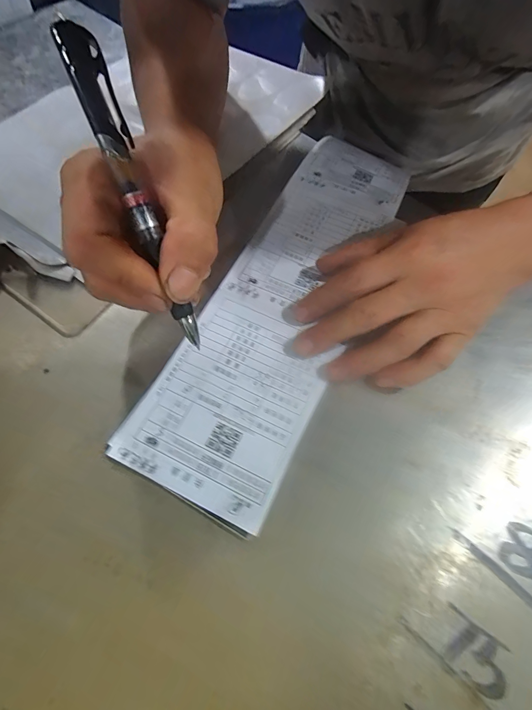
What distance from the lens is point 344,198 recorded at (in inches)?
10.93

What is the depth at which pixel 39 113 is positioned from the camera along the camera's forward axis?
327 millimetres

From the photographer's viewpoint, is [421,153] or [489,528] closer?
[489,528]

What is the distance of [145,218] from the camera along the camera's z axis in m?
0.15

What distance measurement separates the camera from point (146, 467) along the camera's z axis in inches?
7.24

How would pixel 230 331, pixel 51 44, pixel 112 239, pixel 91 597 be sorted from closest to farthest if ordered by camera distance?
pixel 112 239
pixel 91 597
pixel 230 331
pixel 51 44

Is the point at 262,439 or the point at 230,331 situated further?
the point at 230,331

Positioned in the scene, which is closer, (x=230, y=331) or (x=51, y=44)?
(x=230, y=331)

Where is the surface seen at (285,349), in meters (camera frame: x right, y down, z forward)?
(0.013, -0.003, 0.218)

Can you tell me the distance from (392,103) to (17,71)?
16.97 inches

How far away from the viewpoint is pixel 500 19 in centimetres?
21.9

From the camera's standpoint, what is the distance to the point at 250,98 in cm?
37.0

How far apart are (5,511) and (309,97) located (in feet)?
1.40

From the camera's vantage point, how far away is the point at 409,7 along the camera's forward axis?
235 mm

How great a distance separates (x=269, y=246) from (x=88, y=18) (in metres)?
0.42

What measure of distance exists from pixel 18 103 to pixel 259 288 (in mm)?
336

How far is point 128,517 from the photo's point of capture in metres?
0.18

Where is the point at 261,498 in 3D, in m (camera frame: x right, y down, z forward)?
(-0.003, 0.076, 0.177)

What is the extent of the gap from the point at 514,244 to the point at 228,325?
189 mm

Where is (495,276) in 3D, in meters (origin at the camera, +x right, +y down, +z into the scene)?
(0.140, -0.048, 0.203)

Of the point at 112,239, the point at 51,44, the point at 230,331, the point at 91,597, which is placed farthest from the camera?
the point at 51,44

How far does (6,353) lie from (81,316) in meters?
0.05

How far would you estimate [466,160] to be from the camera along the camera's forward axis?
45.5cm
